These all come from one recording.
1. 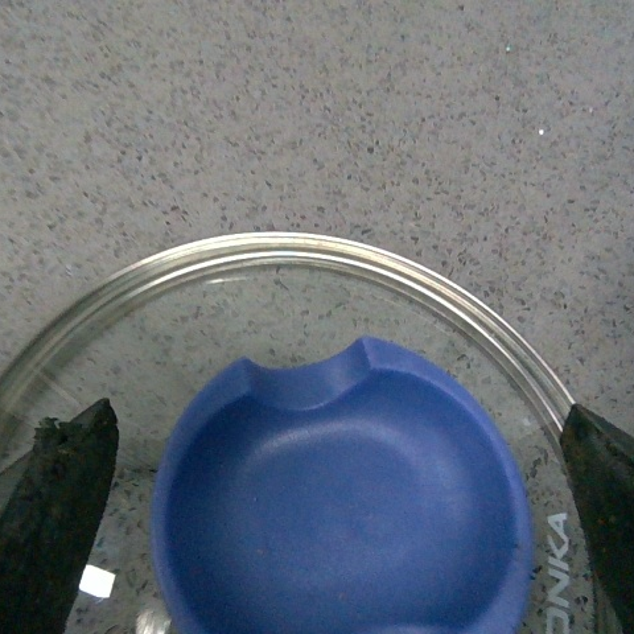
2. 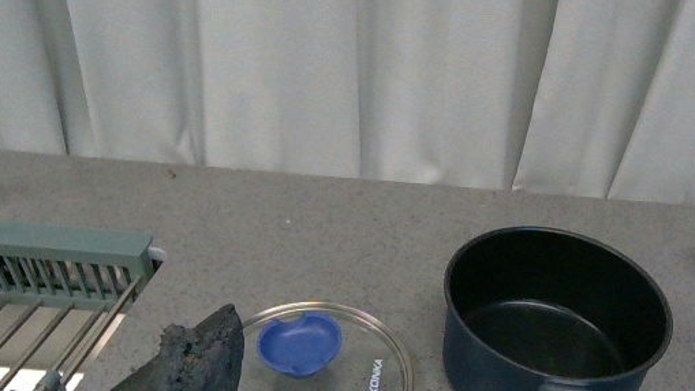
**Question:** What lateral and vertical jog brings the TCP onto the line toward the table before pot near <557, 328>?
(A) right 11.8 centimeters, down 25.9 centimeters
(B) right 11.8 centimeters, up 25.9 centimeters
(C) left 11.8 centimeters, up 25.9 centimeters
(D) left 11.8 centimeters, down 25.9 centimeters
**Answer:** (A) right 11.8 centimeters, down 25.9 centimeters

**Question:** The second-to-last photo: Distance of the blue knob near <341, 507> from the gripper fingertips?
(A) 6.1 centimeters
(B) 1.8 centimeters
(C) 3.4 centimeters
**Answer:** (B) 1.8 centimeters

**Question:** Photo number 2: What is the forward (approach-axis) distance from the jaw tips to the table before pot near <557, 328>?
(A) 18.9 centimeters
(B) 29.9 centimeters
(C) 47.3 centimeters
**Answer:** (B) 29.9 centimeters

